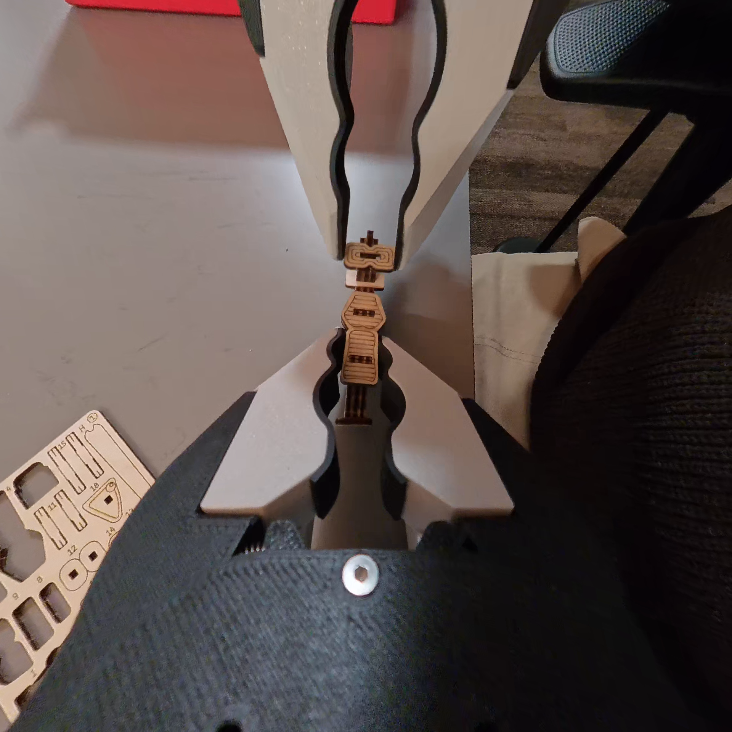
Which sits in front relative to the camera, the spot at pixel (x=595, y=129) or the spot at pixel (x=697, y=80)? The spot at pixel (x=697, y=80).
farther from camera: the spot at pixel (x=673, y=323) or the spot at pixel (x=454, y=153)? The spot at pixel (x=673, y=323).
What's the distance from my viewpoint to the spot at pixel (x=397, y=288)? 18.1 cm.
Say which is more distant from the camera: the spot at pixel (x=369, y=149) or the spot at pixel (x=425, y=180). The spot at pixel (x=369, y=149).
The spot at pixel (x=454, y=153) to the spot at pixel (x=397, y=288), how far? 8.9 cm.
If you stretched a string from the spot at pixel (x=595, y=129) straight to the spot at pixel (x=369, y=149), how long would it be? 154.1 cm.
